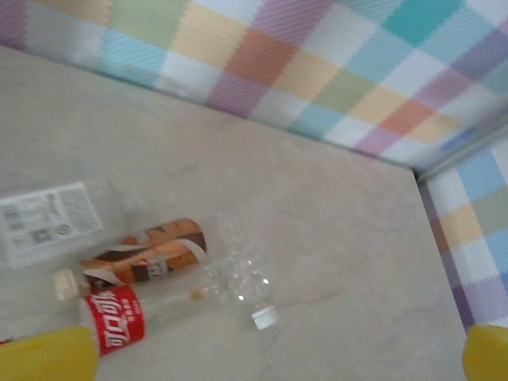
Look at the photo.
Is the white label @ (39, 219) less than 8 in away from the gripper tips or not? Return a boolean. Answer: False
Robot, is the bottle @ (170, 247) under 5.9 in from your finger tips? Return a boolean. Answer: False
